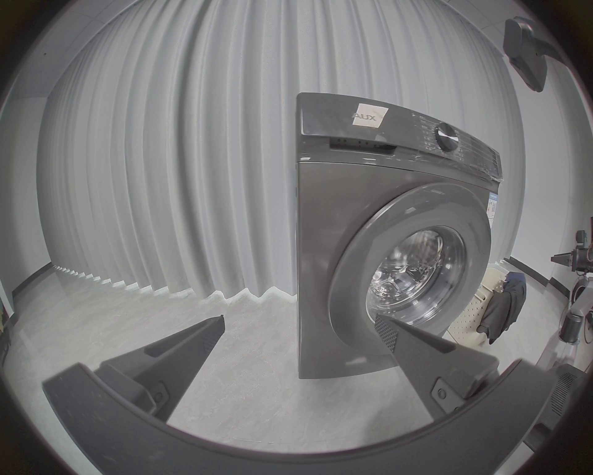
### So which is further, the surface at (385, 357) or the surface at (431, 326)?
The surface at (385, 357)

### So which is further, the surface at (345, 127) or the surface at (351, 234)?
The surface at (351, 234)

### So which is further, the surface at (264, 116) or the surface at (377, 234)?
The surface at (264, 116)

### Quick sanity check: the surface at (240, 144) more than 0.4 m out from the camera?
Yes

